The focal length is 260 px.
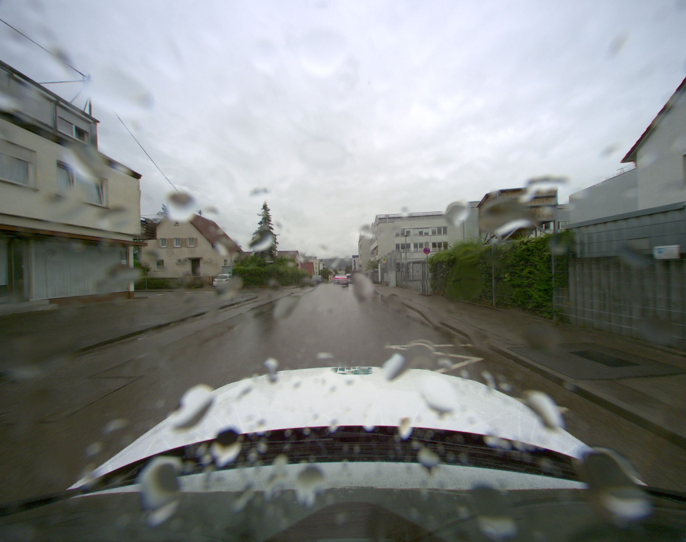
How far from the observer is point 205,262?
105 feet

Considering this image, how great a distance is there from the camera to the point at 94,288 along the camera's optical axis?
39.8 feet

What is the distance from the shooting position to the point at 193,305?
12350 mm

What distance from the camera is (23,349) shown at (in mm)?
5325

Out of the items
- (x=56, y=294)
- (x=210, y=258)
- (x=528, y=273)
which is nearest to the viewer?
(x=528, y=273)

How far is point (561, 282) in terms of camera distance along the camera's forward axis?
6184 mm

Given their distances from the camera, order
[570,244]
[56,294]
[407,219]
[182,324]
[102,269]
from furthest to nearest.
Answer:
[407,219], [102,269], [56,294], [182,324], [570,244]

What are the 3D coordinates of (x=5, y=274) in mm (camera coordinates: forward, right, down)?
(9240, -12335, 185)

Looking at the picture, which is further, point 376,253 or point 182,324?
point 376,253

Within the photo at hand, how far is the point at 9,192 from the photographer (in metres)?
8.62

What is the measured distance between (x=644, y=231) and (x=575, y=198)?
32.5 meters

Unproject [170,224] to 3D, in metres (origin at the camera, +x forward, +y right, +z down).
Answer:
(31.91, -22.03, -5.59)

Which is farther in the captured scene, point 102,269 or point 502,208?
point 102,269

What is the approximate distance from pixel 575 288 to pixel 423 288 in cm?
1092

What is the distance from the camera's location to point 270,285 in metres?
29.9

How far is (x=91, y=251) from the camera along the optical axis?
12.1 m

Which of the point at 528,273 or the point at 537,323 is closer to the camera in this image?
the point at 537,323

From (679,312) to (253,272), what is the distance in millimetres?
29229

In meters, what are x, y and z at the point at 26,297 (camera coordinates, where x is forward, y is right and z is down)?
(9.61, -12.04, 1.02)

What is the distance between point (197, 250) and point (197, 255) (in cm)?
69

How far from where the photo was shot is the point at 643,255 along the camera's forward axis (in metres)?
4.55

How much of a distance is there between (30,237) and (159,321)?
6.47 meters

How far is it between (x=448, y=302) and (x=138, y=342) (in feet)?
35.8
